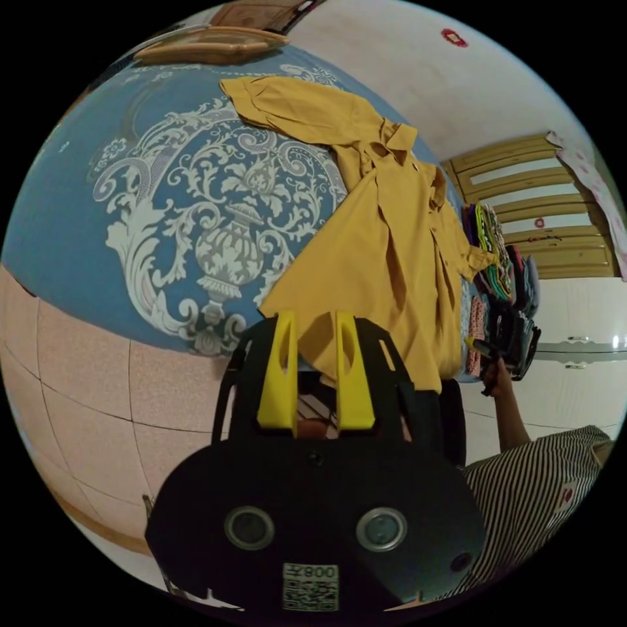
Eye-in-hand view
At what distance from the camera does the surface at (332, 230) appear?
0.258m
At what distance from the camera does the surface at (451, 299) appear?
0.484m
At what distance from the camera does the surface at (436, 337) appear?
0.444m
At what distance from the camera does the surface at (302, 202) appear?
0.244m
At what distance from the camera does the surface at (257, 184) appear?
0.205m
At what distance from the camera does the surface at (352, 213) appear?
0.280m
